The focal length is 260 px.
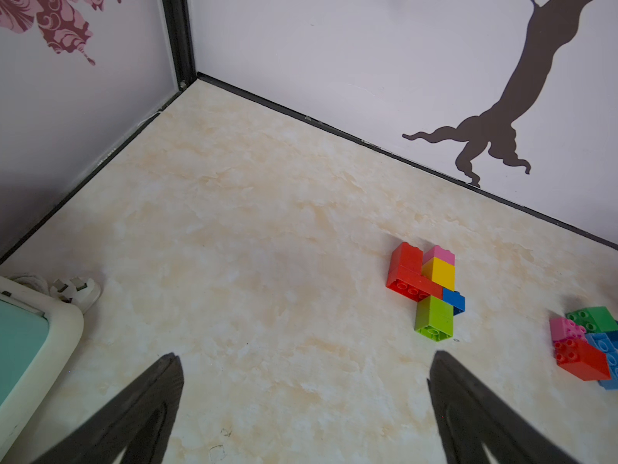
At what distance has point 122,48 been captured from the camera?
0.38 metres

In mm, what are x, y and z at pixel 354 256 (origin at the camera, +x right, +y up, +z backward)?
(66, -32, -382)

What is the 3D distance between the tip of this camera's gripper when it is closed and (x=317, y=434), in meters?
0.22

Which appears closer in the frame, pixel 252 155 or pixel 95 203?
pixel 95 203

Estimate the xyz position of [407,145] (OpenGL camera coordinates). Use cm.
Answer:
(20.1, 16.6, -53.3)

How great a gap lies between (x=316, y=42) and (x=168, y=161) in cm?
31.0

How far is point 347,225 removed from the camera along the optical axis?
0.41 metres

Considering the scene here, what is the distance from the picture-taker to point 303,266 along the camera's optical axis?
355mm

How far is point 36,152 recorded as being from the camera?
1.018 feet

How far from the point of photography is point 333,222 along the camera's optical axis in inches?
15.85

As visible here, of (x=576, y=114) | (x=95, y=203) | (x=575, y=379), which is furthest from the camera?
(x=576, y=114)

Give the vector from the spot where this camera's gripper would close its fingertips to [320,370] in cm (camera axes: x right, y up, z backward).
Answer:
(1.5, -9.7, -20.0)

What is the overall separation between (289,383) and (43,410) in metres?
0.22

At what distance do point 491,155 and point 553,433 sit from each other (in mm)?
413

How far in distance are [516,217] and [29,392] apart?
702 millimetres

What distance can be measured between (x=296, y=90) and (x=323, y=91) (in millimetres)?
56

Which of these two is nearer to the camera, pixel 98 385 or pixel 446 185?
pixel 98 385

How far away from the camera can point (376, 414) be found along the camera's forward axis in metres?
0.29

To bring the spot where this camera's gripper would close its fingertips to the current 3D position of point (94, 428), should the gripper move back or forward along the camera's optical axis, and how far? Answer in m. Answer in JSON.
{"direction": "back", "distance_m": 0.035}

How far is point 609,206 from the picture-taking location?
20.83 inches

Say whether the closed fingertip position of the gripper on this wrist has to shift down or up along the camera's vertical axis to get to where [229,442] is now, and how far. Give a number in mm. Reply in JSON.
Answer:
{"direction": "down", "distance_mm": 137}

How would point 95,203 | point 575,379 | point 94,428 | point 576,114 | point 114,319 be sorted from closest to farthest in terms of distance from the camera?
point 94,428, point 114,319, point 95,203, point 575,379, point 576,114

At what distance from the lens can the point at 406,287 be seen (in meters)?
0.35

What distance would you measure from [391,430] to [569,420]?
0.24 metres

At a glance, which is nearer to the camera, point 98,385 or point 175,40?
point 98,385

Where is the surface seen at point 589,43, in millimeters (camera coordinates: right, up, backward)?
(393, 248, -364)

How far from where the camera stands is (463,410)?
0.265 ft
